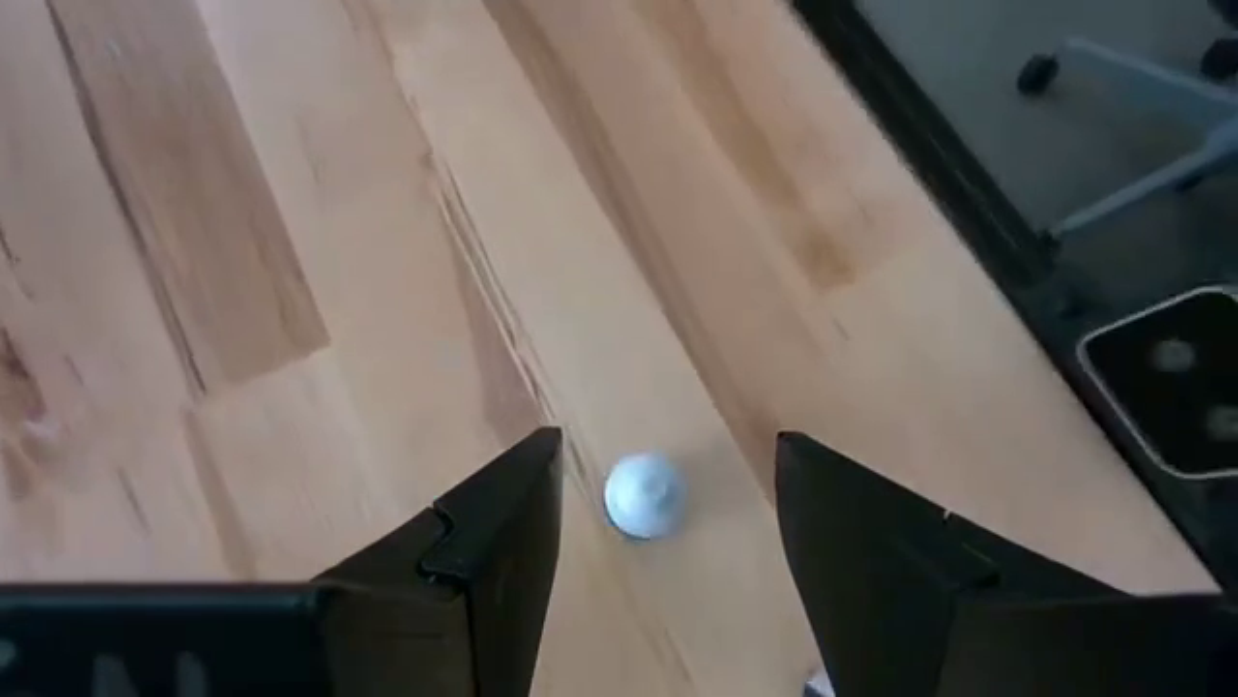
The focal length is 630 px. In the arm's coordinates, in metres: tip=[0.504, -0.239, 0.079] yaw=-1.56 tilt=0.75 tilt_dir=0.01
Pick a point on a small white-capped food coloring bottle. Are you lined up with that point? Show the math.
Small white-capped food coloring bottle: pixel (643, 492)
Going straight down, the gripper lands at: (675, 481)
Offset right in the image ≈ -0.007 m
Offset up in the image ≈ -0.002 m
Image right, in the arm's axes = (cos(yaw), sin(yaw)) = (cos(-1.56), sin(-1.56)) = (0.011, -1.000)
Image up, in the arm's axes = (-sin(yaw), cos(yaw)) = (1.000, 0.011)
Move = offset right · image right + offset up · image up = -0.007 · (0.011, -1.000) + (-0.002) · (1.000, 0.011) = (-0.002, 0.007) m
Goal = tip + move = (0.504, -0.239) + (-0.002, 0.007) = (0.502, -0.232) m
Length of the move = √((-0.002)² + 0.007²) = 0.007 m
Lined up (within 0.02 m)? 0.007 < 0.02, so yes
